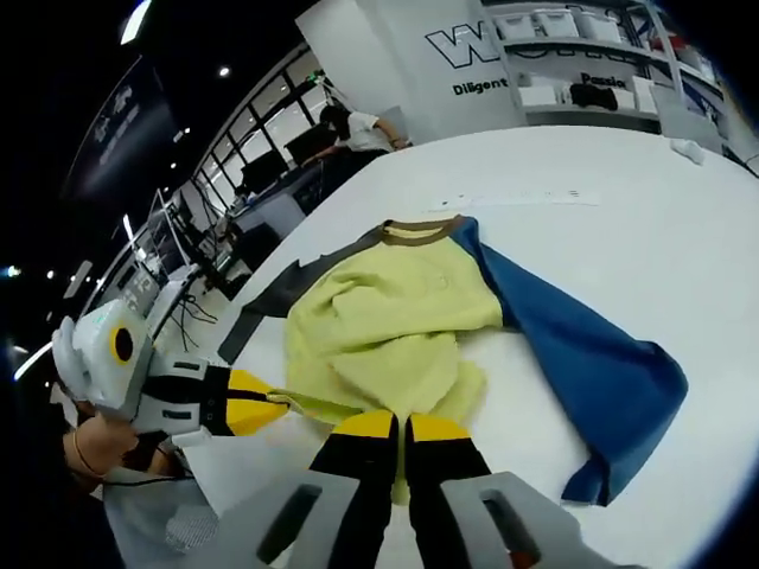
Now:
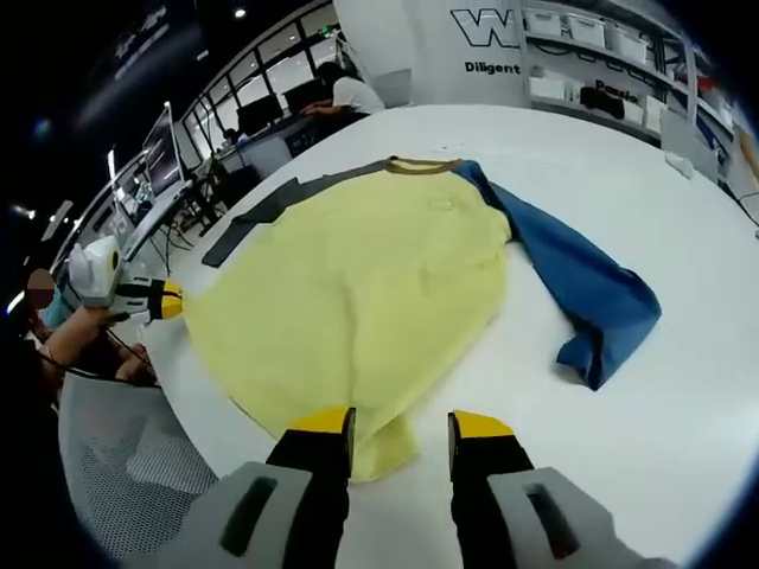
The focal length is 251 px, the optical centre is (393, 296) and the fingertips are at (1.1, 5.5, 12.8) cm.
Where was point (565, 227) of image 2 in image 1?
[567, 300]
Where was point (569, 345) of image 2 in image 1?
[574, 475]
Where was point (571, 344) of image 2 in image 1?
[576, 473]
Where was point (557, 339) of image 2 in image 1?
[565, 464]
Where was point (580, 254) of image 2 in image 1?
[587, 339]
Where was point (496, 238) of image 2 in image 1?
[494, 328]
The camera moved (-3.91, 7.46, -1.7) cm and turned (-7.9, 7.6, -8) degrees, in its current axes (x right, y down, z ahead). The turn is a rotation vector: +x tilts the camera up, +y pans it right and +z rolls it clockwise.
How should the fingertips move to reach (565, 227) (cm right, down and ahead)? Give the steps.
Match in image 1: (567, 300)
Lens distortion: too large to triangulate
Depth ≈ 20.7 cm
Right of the camera ≈ 17.7 cm
Down from the camera ≈ -7.2 cm
Offset = (right, down, depth) − fingertips = (17.7, -7.2, 20.7) − (1.1, 5.5, 12.8) = (16.6, -12.7, 7.9) cm
Between the fingers? no
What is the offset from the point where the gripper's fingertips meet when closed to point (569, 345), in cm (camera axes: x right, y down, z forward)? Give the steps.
Match in image 1: (574, 475)
Lens distortion: too large to triangulate
Depth ≈ 14.1 cm
Right of the camera ≈ 12.3 cm
Down from the camera ≈ 3.4 cm
Offset = (right, down, depth) − fingertips = (12.3, 3.4, 14.1) − (1.1, 5.5, 12.8) = (11.2, -2.1, 1.3) cm
Between the fingers? no
